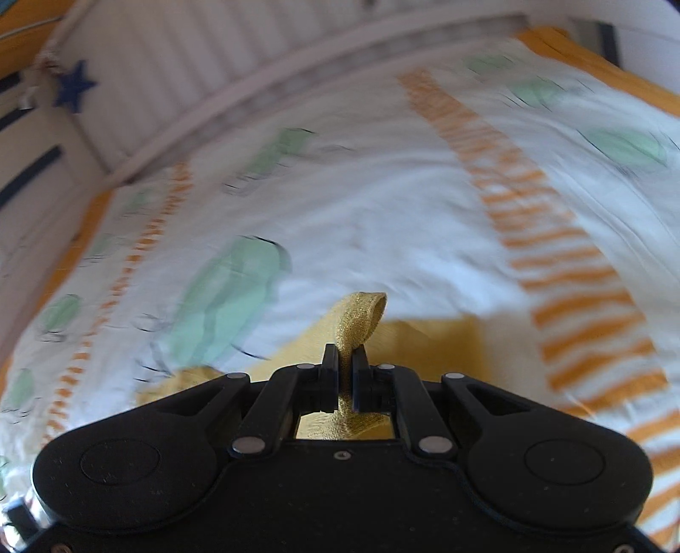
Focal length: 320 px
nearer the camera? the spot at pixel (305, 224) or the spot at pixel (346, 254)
The spot at pixel (346, 254)
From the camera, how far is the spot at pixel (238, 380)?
8.7 cm
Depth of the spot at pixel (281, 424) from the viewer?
6.5 cm
